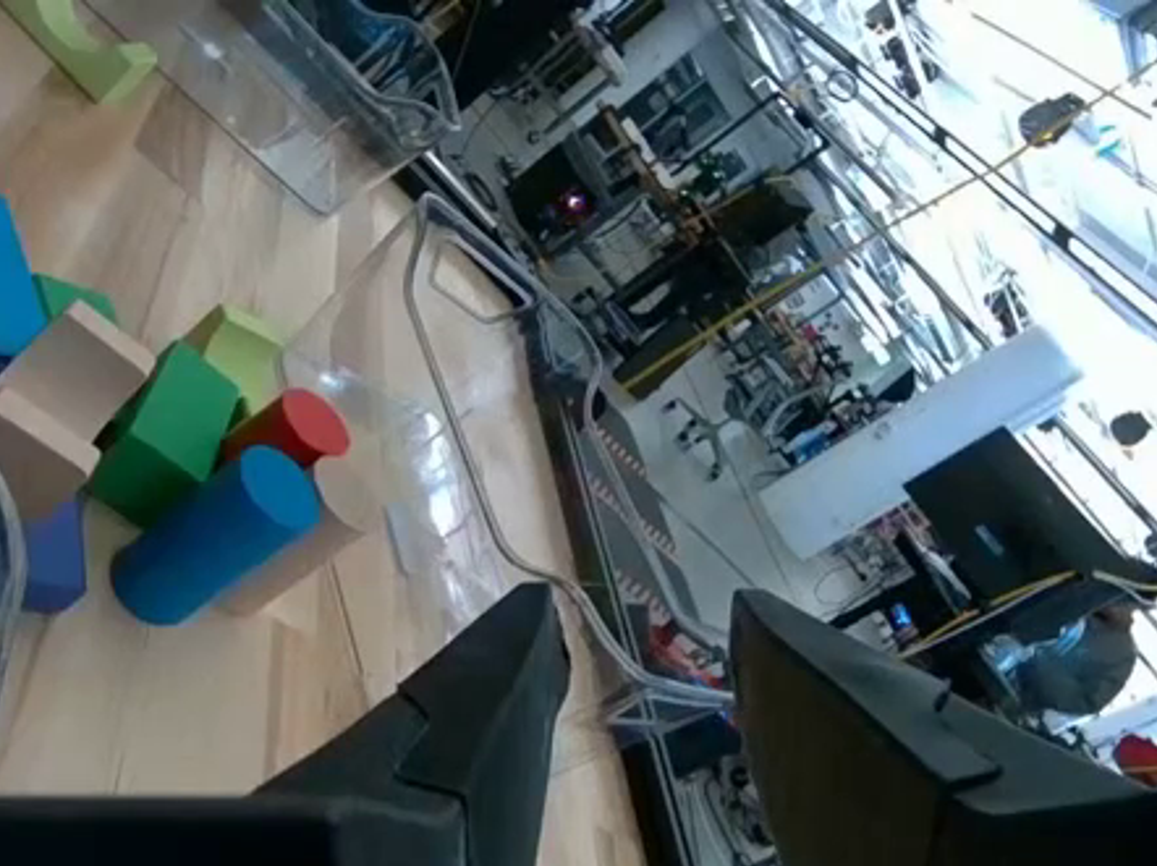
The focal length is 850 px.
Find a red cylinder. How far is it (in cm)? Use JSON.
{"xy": [297, 422], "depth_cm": 28.5}
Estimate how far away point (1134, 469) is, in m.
3.965
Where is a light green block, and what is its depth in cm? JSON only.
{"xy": [111, 66], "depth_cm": 39.9}
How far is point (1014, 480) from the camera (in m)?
2.945
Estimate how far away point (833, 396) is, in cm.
445.5
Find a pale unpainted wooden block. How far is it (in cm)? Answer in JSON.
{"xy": [79, 370], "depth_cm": 24.7}
